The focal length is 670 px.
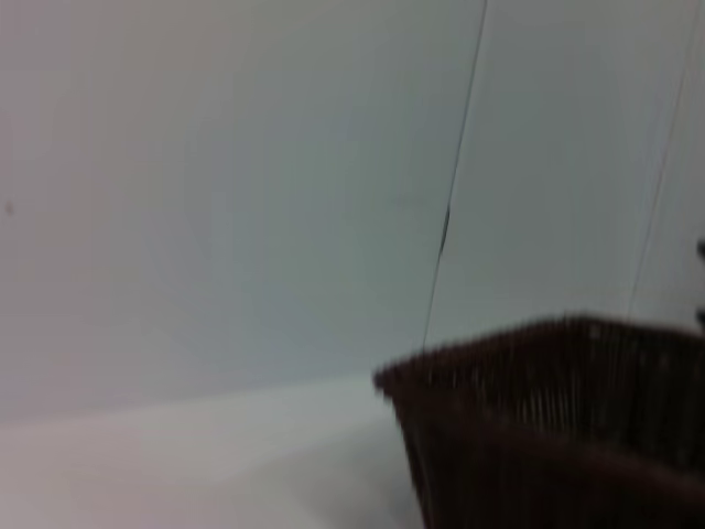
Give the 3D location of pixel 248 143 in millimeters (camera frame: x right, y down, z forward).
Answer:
(-68, -88, 476)

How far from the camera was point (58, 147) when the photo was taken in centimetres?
41.1

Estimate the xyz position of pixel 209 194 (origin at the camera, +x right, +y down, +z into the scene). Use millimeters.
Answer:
(-95, -51, 471)

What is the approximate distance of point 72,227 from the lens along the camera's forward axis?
16.84 inches

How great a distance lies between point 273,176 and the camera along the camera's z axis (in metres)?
0.493

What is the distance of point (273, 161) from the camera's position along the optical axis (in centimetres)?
49.0

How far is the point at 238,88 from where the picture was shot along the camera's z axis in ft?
1.514

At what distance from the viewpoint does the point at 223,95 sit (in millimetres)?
457

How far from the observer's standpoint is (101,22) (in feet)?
1.329

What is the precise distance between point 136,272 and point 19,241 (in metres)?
0.075

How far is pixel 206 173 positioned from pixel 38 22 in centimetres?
13.5

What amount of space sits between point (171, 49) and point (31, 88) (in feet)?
0.288

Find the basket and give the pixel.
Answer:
[551,431]

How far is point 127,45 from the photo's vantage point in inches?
16.39

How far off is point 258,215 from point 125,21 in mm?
155
